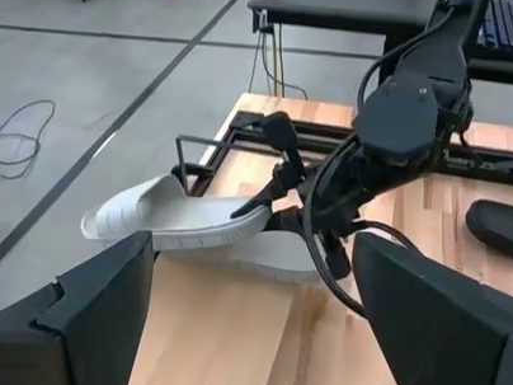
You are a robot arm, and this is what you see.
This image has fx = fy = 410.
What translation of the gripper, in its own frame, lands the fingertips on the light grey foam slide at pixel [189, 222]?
left: 4.3 centimeters, down: 15.9 centimeters, forward: 33.6 centimeters
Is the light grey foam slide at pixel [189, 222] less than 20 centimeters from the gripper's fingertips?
nope
